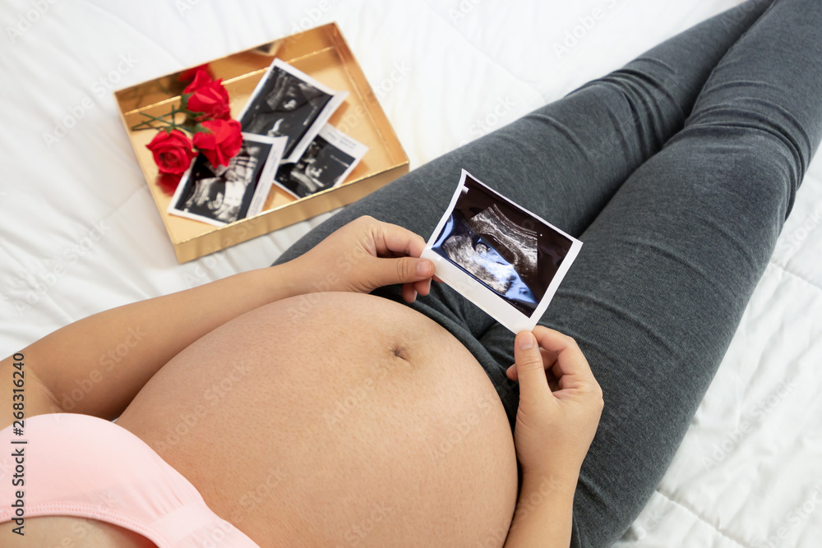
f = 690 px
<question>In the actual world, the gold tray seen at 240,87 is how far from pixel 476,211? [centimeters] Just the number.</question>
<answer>41.5</answer>
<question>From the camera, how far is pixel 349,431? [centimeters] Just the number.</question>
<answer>44.4</answer>
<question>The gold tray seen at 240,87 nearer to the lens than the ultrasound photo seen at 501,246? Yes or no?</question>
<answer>no</answer>
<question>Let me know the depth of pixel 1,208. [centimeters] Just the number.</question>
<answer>69.0</answer>
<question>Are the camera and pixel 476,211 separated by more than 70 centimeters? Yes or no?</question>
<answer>no</answer>
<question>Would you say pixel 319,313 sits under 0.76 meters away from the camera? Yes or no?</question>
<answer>yes</answer>
